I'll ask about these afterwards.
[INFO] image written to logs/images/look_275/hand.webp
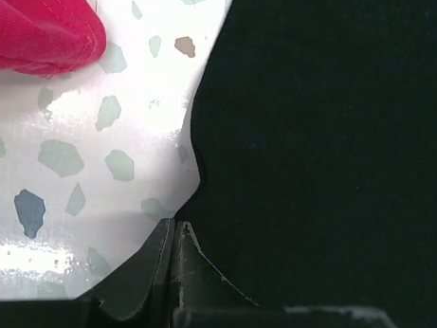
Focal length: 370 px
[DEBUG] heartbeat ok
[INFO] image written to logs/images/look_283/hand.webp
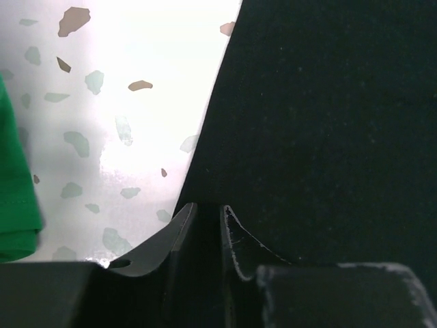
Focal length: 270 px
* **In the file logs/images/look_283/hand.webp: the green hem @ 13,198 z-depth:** 5.4 in
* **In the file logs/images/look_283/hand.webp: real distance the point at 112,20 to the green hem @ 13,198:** 4.5 in
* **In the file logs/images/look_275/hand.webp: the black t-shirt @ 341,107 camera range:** 7.7 in
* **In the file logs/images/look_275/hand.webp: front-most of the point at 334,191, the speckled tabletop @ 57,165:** the speckled tabletop @ 57,165
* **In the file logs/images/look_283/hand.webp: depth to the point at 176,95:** 6.3 in
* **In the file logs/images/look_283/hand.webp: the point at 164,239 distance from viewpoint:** 3.6 in
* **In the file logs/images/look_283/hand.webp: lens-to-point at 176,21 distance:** 6.4 in
